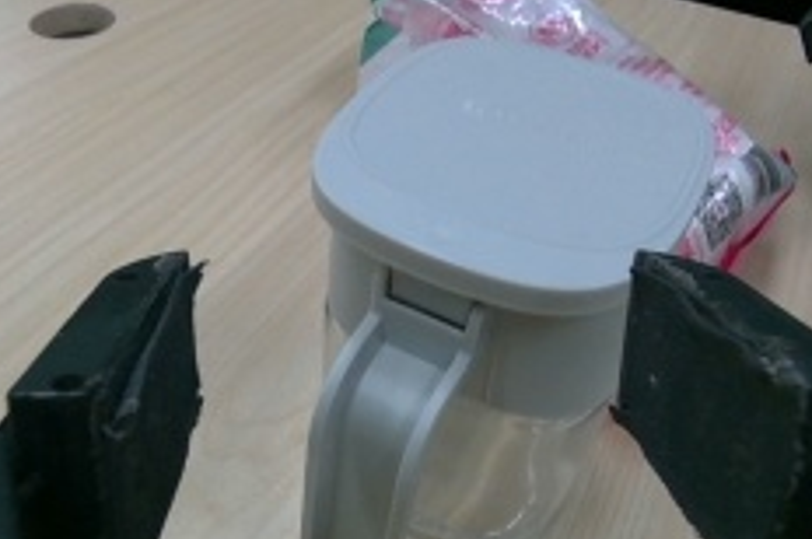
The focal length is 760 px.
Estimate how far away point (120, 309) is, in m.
0.084
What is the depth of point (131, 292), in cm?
8.8
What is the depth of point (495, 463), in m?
0.180
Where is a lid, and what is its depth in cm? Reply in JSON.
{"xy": [512, 162], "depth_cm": 15.4}
